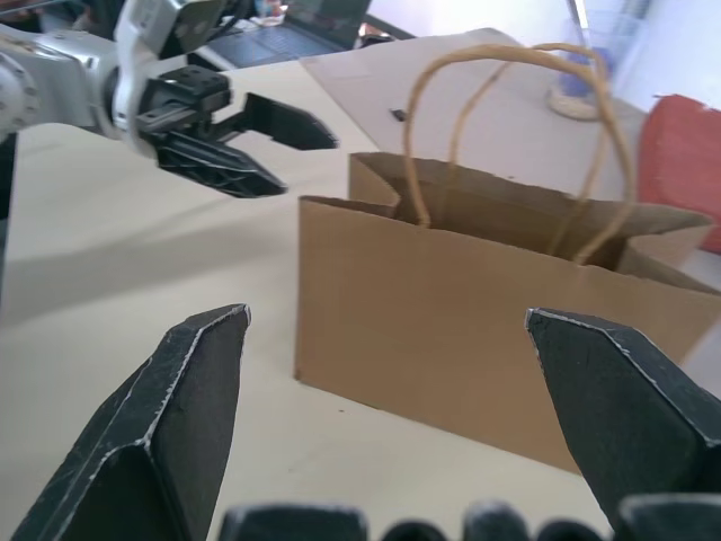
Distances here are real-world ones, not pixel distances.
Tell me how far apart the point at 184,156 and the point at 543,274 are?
213mm

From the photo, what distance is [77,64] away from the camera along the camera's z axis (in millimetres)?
270

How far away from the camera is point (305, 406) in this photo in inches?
11.75

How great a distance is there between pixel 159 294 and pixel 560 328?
333 mm

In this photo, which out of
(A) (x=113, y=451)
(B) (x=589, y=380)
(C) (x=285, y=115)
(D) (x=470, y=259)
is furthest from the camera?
(C) (x=285, y=115)

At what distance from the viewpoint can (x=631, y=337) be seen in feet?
0.24

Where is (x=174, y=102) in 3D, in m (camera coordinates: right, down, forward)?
(-0.115, -0.108, 0.279)

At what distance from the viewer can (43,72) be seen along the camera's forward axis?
269mm

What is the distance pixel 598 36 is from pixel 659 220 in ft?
1.47

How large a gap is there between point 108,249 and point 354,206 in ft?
0.89

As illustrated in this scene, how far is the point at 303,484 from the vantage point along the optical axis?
10.40 inches

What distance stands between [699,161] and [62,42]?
0.59 metres

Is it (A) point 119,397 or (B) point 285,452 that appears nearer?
(A) point 119,397

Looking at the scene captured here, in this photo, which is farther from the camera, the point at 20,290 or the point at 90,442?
the point at 20,290

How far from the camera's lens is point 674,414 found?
0.06 meters

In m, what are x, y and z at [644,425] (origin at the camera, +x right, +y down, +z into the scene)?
(0.043, 0.022, 0.065)

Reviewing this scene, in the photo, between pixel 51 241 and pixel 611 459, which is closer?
pixel 611 459

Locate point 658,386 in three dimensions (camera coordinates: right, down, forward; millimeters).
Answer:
(43, 16, 64)

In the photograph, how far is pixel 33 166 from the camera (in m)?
0.47

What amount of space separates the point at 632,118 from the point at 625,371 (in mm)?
677

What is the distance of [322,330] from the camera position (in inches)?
10.74

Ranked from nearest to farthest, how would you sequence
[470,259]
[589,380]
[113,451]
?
[113,451] → [589,380] → [470,259]

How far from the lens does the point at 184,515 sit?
0.209 ft
